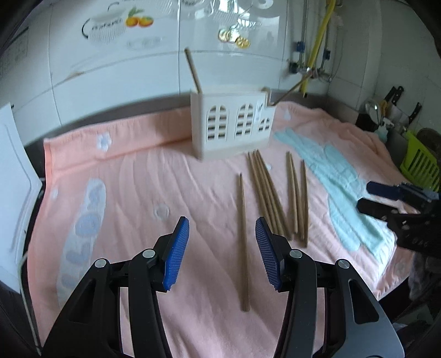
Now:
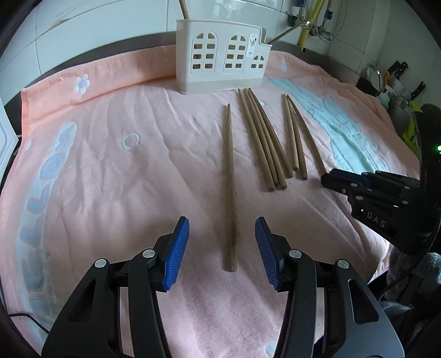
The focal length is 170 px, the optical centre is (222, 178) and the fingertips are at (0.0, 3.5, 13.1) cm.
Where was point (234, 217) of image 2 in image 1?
[247, 274]
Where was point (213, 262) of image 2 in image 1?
[234, 306]
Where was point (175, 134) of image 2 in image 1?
[199, 207]
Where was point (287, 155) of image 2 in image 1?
[288, 221]
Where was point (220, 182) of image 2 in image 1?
[236, 248]
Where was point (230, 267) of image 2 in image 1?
[245, 308]
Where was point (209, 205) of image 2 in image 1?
[229, 267]
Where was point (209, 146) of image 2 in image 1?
[227, 219]
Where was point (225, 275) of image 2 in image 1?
[242, 314]
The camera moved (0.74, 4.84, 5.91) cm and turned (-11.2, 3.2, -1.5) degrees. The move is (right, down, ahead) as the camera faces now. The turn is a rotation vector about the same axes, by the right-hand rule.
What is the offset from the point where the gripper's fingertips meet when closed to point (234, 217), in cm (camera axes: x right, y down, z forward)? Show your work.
In image 1: (247, 274)
Lens distortion: too large to triangulate
Depth by eye ≈ 14.5 cm
Right of the camera = (x − centre x) × depth / focal length = (234 − 222) × 14.5 / 170 = 1.0 cm
Down from the camera = (y − centre y) × depth / focal length = (217 − 178) × 14.5 / 170 = 3.3 cm
From the fingertips = (right, down, depth) − fingertips = (1.0, 3.3, 14.5) − (0.0, 3.5, 13.1) = (1.0, -0.2, 1.4) cm
Between the fingers? maybe
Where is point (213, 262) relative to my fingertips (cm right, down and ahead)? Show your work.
In image 1: (234, 306)
Lens distortion: too large to triangulate
Depth by eye ≈ 11.9 cm
Right of the camera ≈ -0.7 cm
Down from the camera ≈ 6.5 cm
From the fingertips = (right, down, depth) − fingertips = (-0.7, 6.5, 11.9) − (0.0, 3.5, 13.1) = (-0.7, 3.0, -1.2) cm
Between the fingers? no
